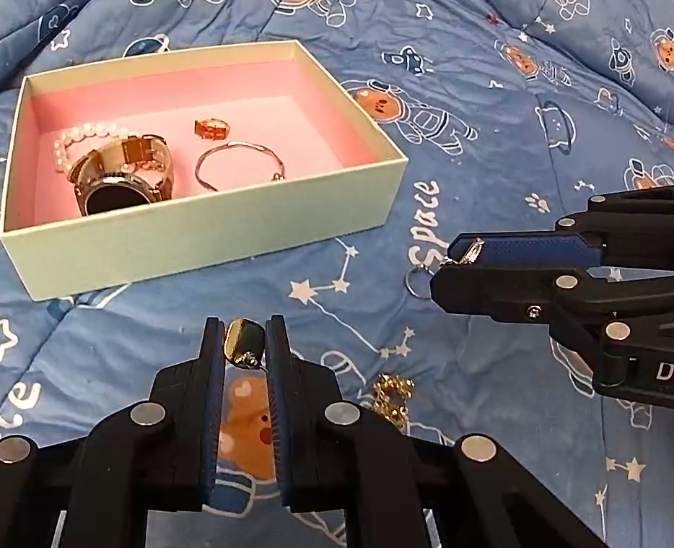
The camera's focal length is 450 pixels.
* **lens-to-spot at (340, 224) distance:** 0.237 metres.
* **more distant of the spot at (401, 110) / the spot at (117, 383):** The spot at (401, 110).
* **line length the spot at (117, 383) to the spot at (411, 279):** 0.154 metres.
* **Euclidean the spot at (423, 338)–the spot at (340, 224):** 0.075 metres.
* **the spot at (311, 34) to the spot at (401, 110) dist:** 0.127 metres.
